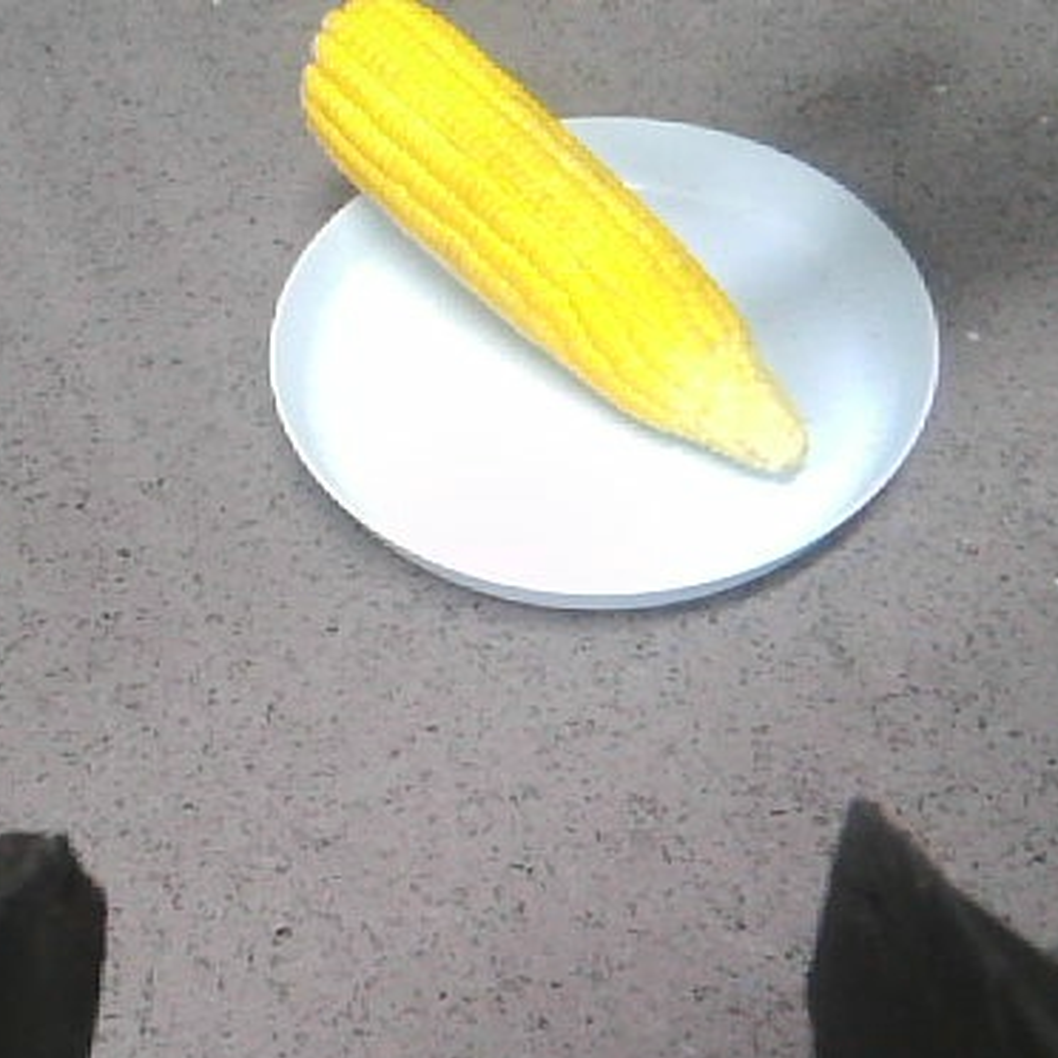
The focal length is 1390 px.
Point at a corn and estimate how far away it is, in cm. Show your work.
Pixel: (413, 112)
Opposite edges: (500, 312), (617, 180)
Size in the image = sqrt((617 - 500)**2 + (312 - 180)**2) = 176 px
True size ~ 4.6 cm
Distance = focal length * true size / size in the image = 1390 * 4.6 / 176 = 36.3 cm
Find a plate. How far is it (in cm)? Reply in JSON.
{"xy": [459, 442], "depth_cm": 38.8}
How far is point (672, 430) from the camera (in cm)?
37.2
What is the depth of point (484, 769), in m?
0.333
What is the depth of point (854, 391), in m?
0.387
